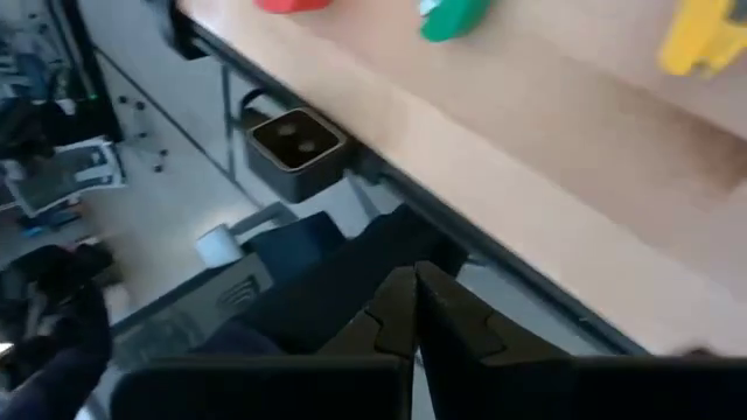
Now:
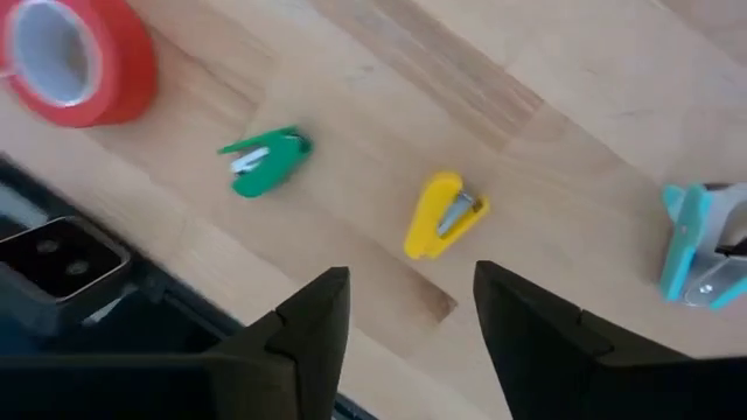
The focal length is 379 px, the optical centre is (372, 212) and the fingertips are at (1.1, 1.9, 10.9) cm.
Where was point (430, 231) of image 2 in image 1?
[712, 22]
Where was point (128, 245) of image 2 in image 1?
[345, 130]
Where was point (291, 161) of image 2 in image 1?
out of view
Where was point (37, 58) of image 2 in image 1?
out of view
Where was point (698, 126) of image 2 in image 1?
out of view
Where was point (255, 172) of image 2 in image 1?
[443, 6]
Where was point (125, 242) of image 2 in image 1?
[342, 127]
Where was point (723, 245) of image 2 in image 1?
out of view
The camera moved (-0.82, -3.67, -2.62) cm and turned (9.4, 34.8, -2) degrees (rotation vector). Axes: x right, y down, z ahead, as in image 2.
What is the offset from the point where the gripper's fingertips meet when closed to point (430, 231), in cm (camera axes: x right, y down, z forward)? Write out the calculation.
Match in image 1: (712, 22)
Lens distortion: small
With the camera's turn undone = (712, 22) rotated by (-9.4, -34.8, 2) degrees = (415, 136)
Parallax in y = 136 - 231 = -95 px
Pixels from centre = 136 - 212 = -76 px
Depth = (focal length * move down - pixels from centre * move ahead) / parallax = (379 * (-3.67) - (-76) * (-2.62)) / (-95) = (-1390.93 - 199.12) / (-95) = -1590.05 / (-95) = 16.7 cm
Right of the camera = (x - centre x) * depth / focal length = (430 - 372) * 16.7 / 379 = 2.6 cm
Down from the camera = (y - centre y) * depth / focal length = (231 - 212) * 16.7 / 379 = 0.8 cm
From the fingertips = (right, down, depth) - fingertips = (2.6, 0.8, 16.7) - (1.1, 1.9, 10.9) = (1.5, -1.1, 5.8) cm
Between the fingers? no
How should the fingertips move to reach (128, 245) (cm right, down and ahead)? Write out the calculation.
Match in image 1: (345, 130)
Lens distortion: small
With the camera's turn undone = (345, 130) rotated by (-9.4, -34.8, 2) degrees = (74, 176)
Parallax in y = 176 - 245 = -69 px
Pixels from centre = 176 - 212 = -36 px
Depth = (focal length * move down - pixels from centre * move ahead) / parallax = (379 * (-3.67) - (-36) * (-2.62)) / (-69) = (-1390.93 - 94.32) / (-69) = -1485.25 / (-69) = 21.5 cm
Right of the camera = (x - centre x) * depth / focal length = (128 - 372) * 21.5 / 379 = -13.8 cm
Down from the camera = (y - centre y) * depth / focal length = (245 - 212) * 21.5 / 379 = 1.9 cm
From the fingertips = (right, down, depth) - fingertips = (-13.8, 1.9, 21.5) - (1.1, 1.9, 10.9) = (-14.9, 0.0, 10.6) cm
Between the fingers? no
